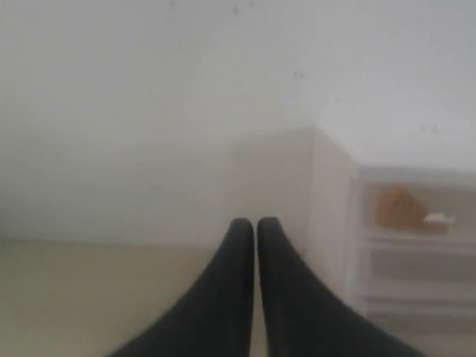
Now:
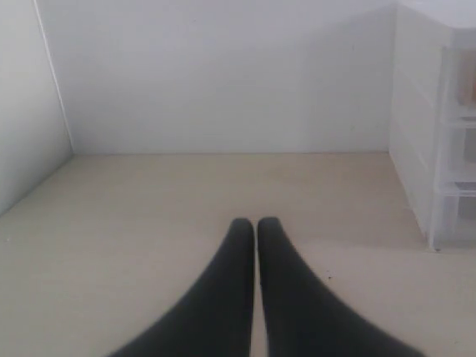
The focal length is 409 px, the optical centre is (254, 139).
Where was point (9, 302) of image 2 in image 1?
out of view
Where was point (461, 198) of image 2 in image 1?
[367, 311]
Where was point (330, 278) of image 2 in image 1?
out of view
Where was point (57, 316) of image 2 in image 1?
out of view
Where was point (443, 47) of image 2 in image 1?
[352, 176]
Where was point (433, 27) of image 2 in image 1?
[344, 155]
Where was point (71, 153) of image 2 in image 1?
out of view
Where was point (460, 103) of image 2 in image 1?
[366, 226]
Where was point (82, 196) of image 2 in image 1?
out of view
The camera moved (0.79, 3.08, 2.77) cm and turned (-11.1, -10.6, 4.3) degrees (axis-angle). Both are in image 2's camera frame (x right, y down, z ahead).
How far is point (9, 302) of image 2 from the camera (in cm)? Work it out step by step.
Same point in image 1: out of view, so can't triangulate
Estimated depth ≈ 40.5 cm
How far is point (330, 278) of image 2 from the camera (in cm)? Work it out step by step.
Same point in image 1: out of view, so can't triangulate
Estimated depth ≈ 40.4 cm
